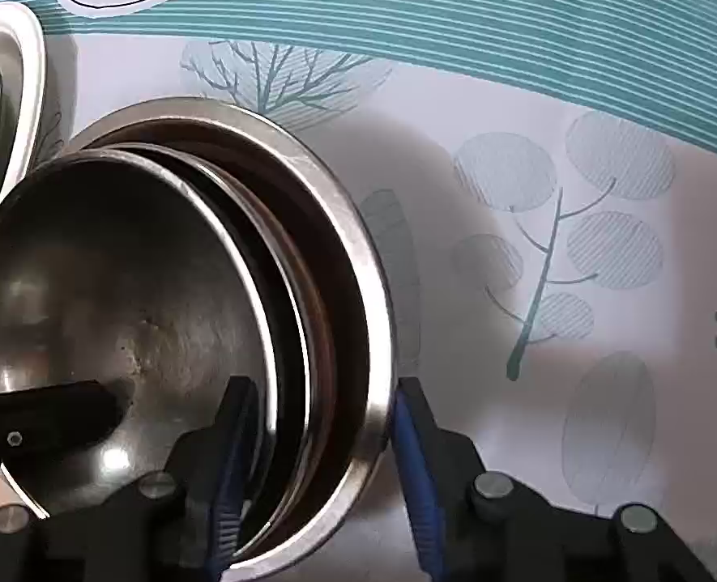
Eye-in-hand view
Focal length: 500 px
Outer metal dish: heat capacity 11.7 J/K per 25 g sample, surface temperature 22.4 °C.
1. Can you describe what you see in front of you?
Several round metal dishes or pans are nested together on the left, with a black handle-like part across the innermost one. They sit on a pale cloth printed with trees and leaves, with a teal striped band along the top. The edge of another shiny-rimmed item shows at the upper left, and my two gripper fingers reach in from the bottom.
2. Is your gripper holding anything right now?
My fingers are on either side of the outer metal dish's rim, but they don't look closed on it, so I can't say that I'm holding it.
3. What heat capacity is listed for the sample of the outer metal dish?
The listed heat capacity is 11.7 J/K.
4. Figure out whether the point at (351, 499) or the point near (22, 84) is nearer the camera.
point at (351, 499)
